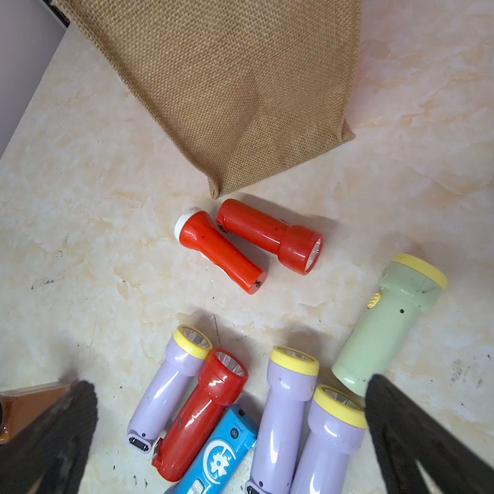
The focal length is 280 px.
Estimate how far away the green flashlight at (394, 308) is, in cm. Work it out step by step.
True size ≈ 12.1 cm
Edges: (345, 385), (425, 262)
Size in the image = sqrt((425 - 345)^2 + (385 - 262)^2) = 147 px
Distance = focal length * true size / size in the image = 280 * 12.1 / 147 = 23.0 cm
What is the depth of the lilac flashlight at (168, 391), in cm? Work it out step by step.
True size ≈ 3.5 cm
Edges: (151, 381), (180, 398)
Size in the image = sqrt((180 - 151)^2 + (398 - 381)^2) = 34 px
Distance = focal length * true size / size in the image = 280 * 3.5 / 34 = 28.8 cm
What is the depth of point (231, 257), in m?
0.307
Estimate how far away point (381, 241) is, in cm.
29.4
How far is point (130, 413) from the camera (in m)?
0.336
